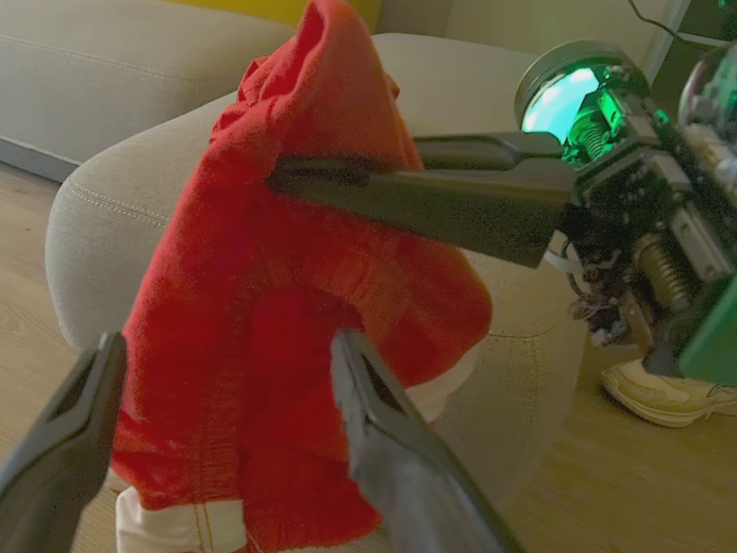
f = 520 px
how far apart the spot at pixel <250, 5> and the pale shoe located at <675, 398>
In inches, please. As the crow flies, the spot at pixel <250, 5> to the pale shoe located at <675, 398> is 47.4 inches.
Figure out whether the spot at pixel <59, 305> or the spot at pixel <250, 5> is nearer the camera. Looking at the spot at pixel <250, 5> and the spot at pixel <59, 305>, the camera sits closer to the spot at pixel <59, 305>.
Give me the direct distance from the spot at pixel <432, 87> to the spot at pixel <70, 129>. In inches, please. Measured in 3D, the distance from the spot at pixel <432, 87> to the spot at pixel <70, 129> is 27.3 inches.
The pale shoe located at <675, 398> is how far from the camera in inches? The camera is separated from the pale shoe located at <675, 398> by 34.3 inches.
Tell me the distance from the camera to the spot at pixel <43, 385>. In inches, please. From where the picture was taken, the spot at pixel <43, 385> is about 26.6 inches away.
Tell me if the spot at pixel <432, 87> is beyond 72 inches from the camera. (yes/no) no
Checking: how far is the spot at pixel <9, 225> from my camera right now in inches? The spot at pixel <9, 225> sits 37.6 inches from the camera.
